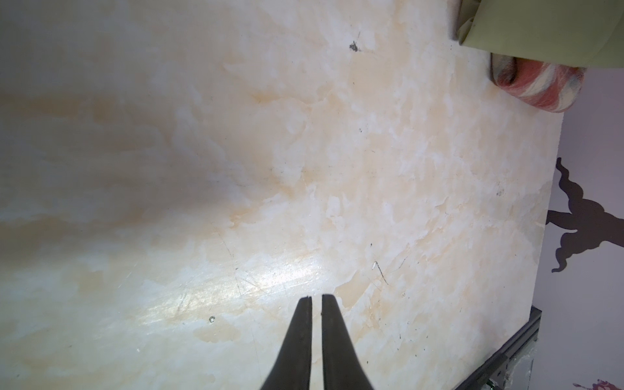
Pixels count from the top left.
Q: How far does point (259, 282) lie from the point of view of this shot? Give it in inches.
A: About 6.0 inches
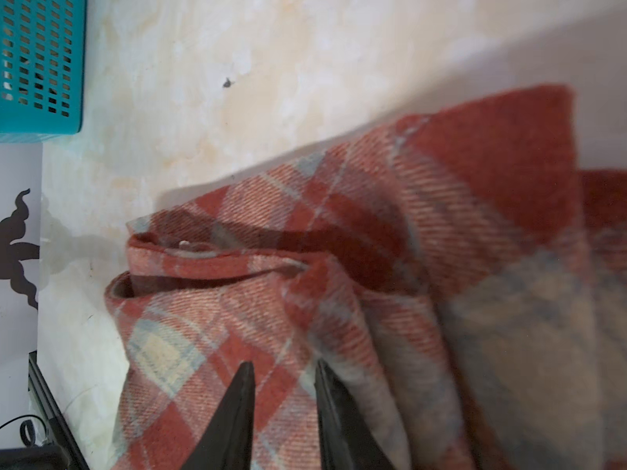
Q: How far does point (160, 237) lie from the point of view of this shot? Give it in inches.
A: About 6.6 inches
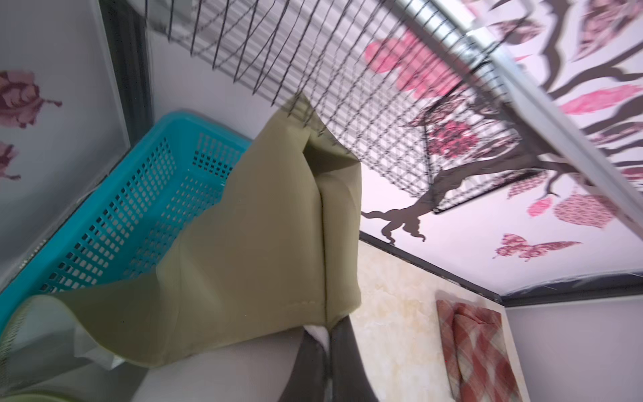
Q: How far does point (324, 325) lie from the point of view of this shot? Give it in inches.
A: About 3.1 inches
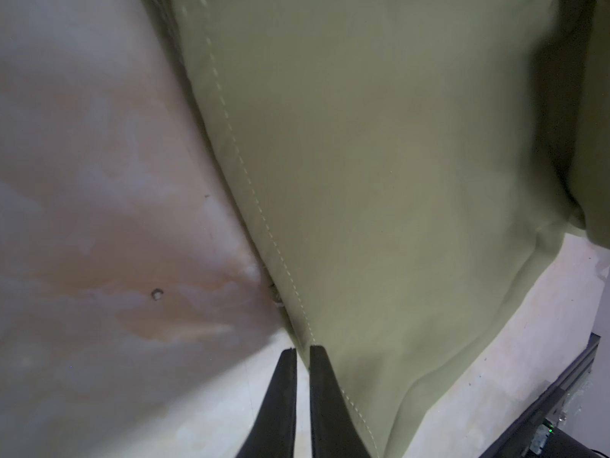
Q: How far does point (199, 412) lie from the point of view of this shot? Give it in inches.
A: About 3.7 inches
